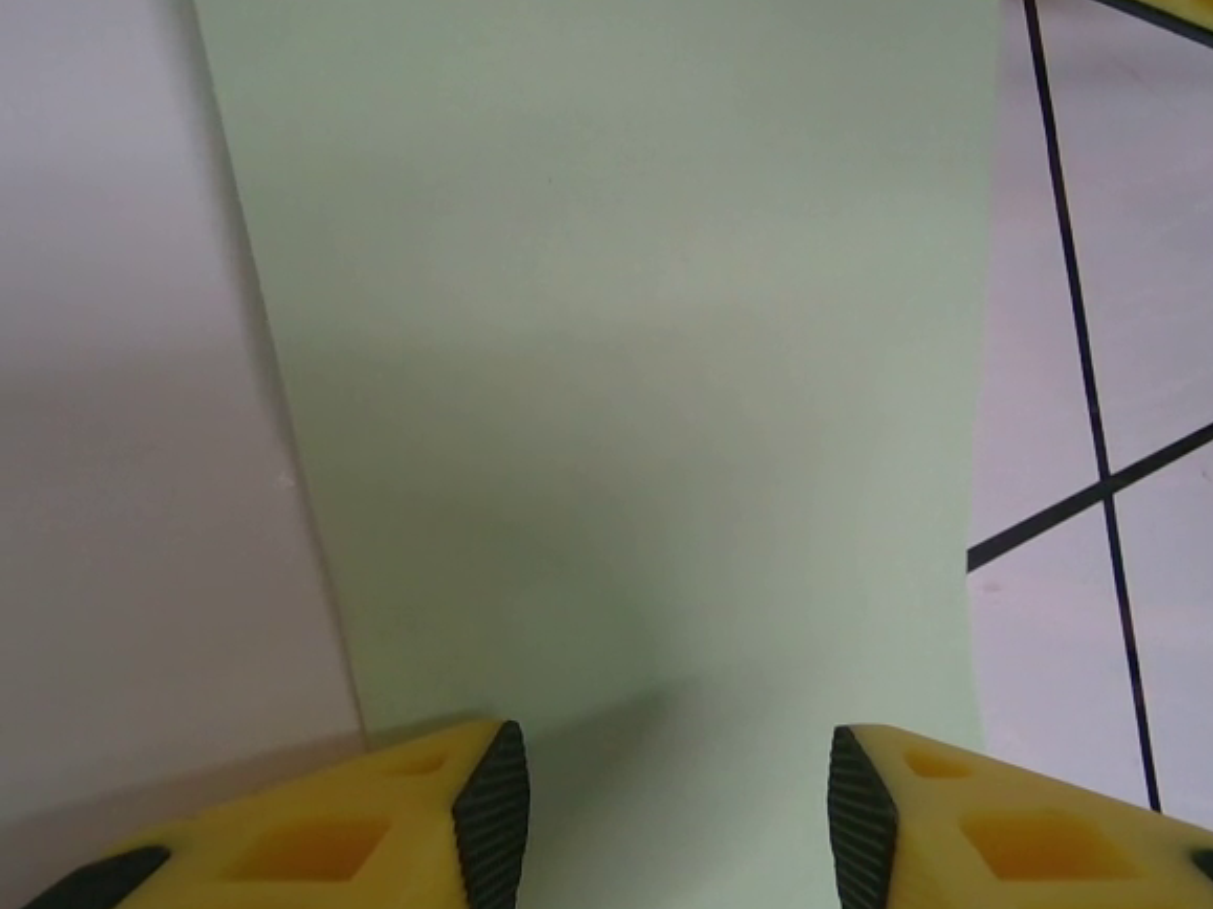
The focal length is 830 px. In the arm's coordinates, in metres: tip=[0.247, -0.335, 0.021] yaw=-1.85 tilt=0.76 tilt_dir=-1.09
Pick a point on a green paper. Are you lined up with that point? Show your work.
Green paper: at (616, 229)
Going straight down, the gripper lands at: (620, 733)
Error right in the picture ≈ -0.001 m
Error up in the picture ≈ 0.063 m
Picture right, in the arm's axes = (cos(yaw), sin(yaw)) = (cos(-1.85), sin(-1.85)) = (-0.276, -0.961)
Picture up, in the arm's axes = (-sin(yaw), cos(yaw)) = (0.961, -0.276)
Move = error right × picture right + error up × picture up = -0.001 × (-0.276, -0.961) + 0.063 × (0.961, -0.276) = (0.061, -0.016) m
New position = tip + move = (0.247, -0.335) + (0.061, -0.016) = (0.308, -0.351) m
Length of the move = √(0.061² + (-0.016)²) = 0.063 m
Lined up (within 0.02 m)? 0.063 ≥ 0.02, so no
